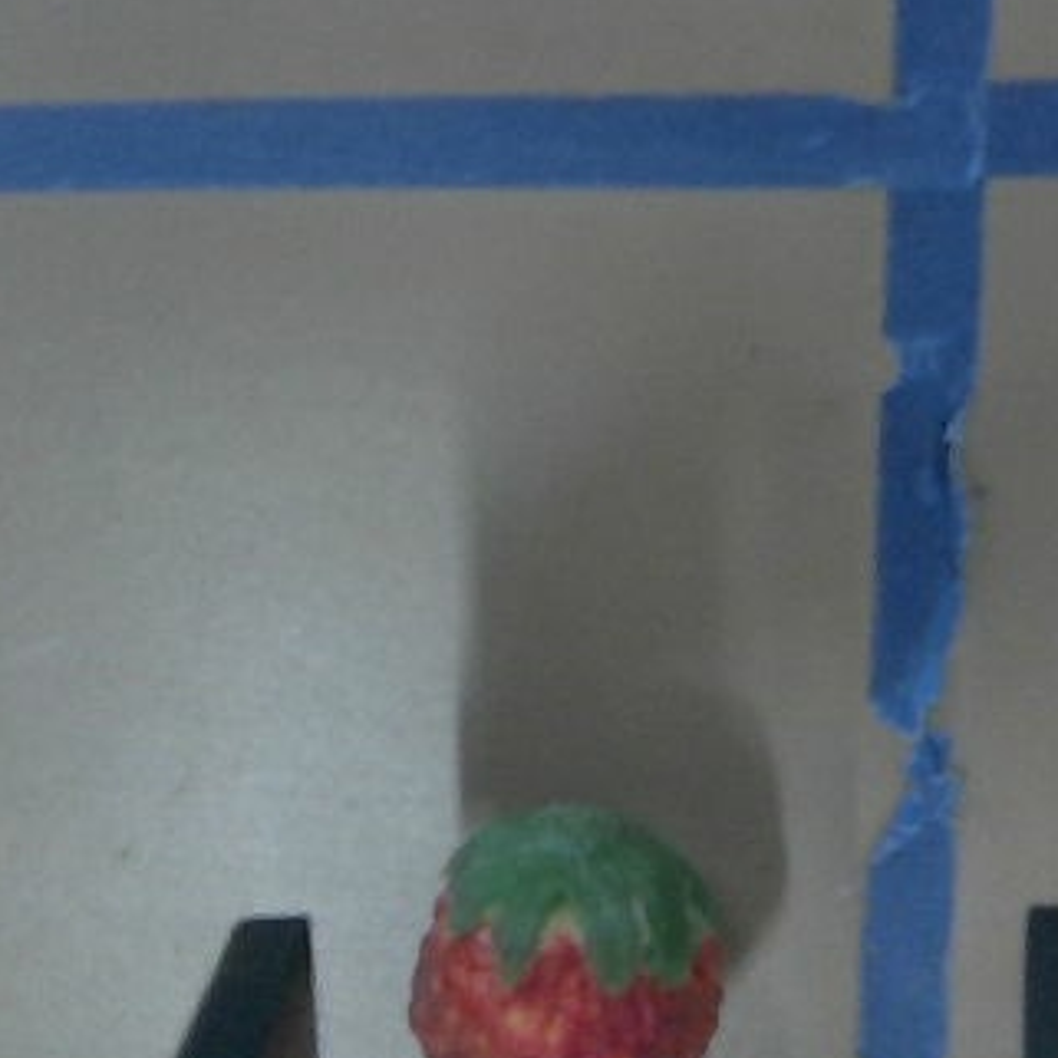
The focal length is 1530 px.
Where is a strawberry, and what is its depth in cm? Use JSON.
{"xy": [568, 957], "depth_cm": 14.5}
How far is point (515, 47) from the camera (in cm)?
16.4
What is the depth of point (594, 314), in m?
0.165
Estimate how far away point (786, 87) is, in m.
0.160
